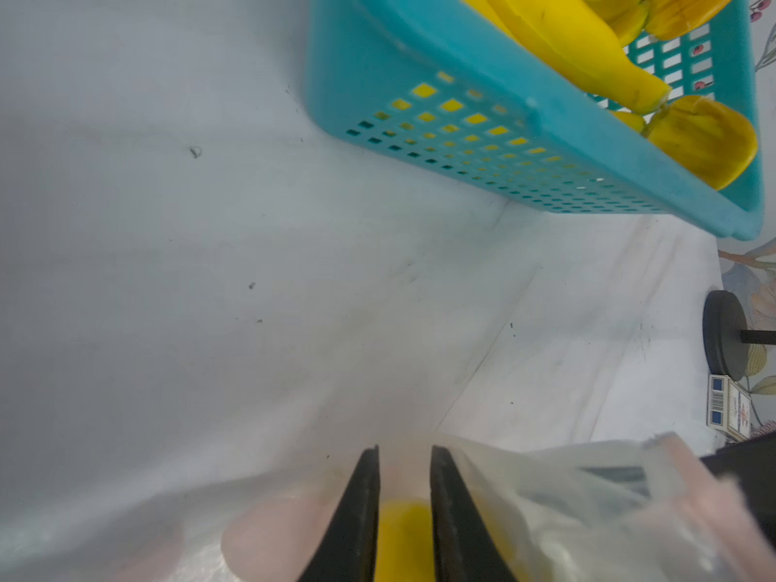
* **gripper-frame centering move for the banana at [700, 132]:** 5.1 in right, then 3.1 in up
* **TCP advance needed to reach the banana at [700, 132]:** 3.7 in
